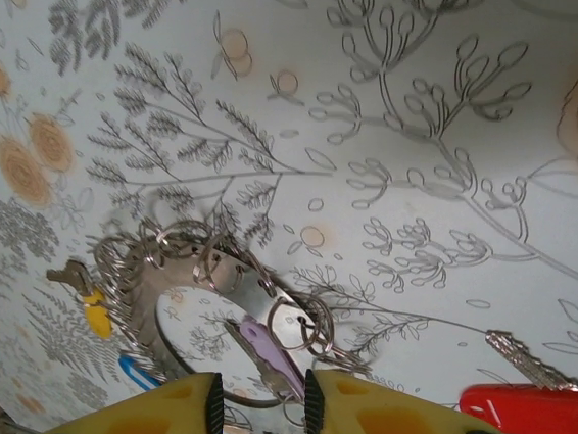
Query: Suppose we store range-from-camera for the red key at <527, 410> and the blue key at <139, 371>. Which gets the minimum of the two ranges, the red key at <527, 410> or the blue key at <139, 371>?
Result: the red key
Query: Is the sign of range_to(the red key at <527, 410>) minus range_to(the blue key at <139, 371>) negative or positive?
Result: negative
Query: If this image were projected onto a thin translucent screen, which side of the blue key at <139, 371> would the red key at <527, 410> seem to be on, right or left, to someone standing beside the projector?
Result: right
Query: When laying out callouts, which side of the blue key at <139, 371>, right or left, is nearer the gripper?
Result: right
